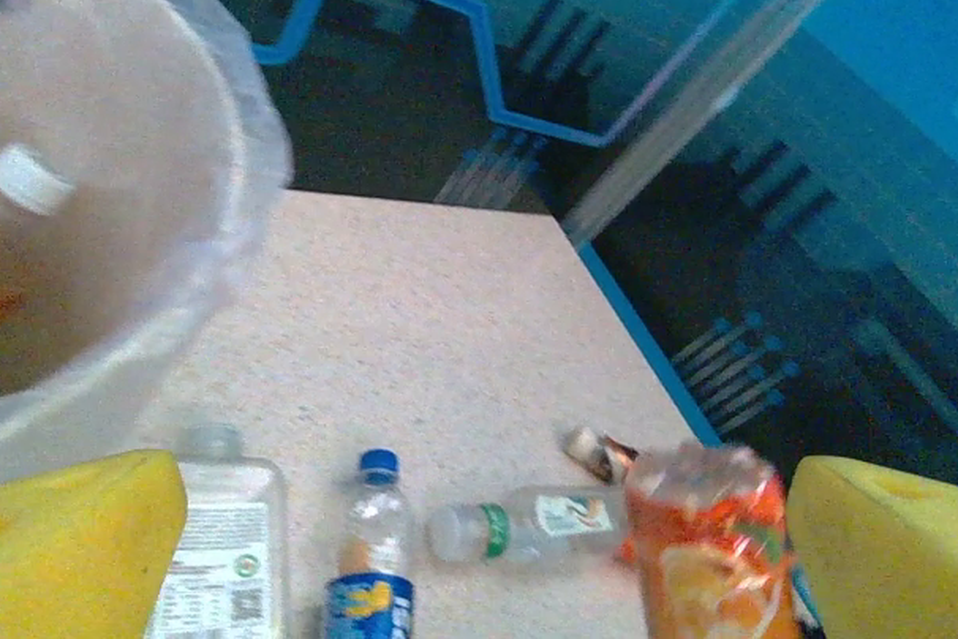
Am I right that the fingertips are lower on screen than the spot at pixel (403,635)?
No.
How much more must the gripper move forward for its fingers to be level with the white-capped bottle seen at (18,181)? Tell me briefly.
Roughly 17.2 cm.
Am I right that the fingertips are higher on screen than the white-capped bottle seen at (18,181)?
No.
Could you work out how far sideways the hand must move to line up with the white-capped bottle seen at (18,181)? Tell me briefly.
About 19.7 cm left.
